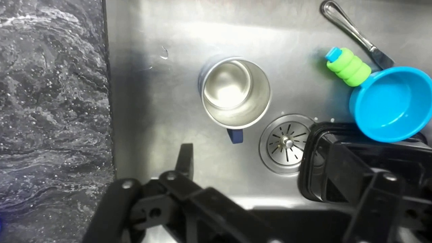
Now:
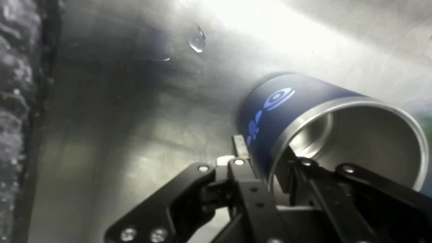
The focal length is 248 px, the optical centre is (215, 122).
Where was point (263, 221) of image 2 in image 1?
on the gripper
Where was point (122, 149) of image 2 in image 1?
[142, 123]
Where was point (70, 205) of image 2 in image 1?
[124, 162]
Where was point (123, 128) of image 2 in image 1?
[139, 110]
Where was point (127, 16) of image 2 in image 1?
[125, 51]
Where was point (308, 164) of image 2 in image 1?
on the gripper
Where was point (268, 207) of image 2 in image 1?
on the gripper
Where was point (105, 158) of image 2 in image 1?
[135, 130]
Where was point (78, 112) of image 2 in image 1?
[114, 108]
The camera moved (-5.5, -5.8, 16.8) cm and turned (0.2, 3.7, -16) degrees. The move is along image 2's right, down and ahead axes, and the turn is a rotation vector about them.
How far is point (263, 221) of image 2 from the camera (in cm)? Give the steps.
Same point in image 1: it moves with the camera, so can't triangulate
Depth ≈ 7.8 cm
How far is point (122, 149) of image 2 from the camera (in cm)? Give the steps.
Same point in image 1: (142, 123)
Lens distortion: small
Corrected for the turn = (142, 123) rotated by (-0.2, -3.7, 16) degrees = (127, 101)
Disparity in y = 101 − 149 = -48 px
Pixels from centre = 101 − 122 = -21 px
Depth = (focal length × move down − pixels from centre × move ahead) / disparity = (248 × (-5.8) − (-21) × 16.8) / (-48) = (-1438.4 − (-352.8)) / (-48) = -1085.6 / (-48) = 22.6 cm
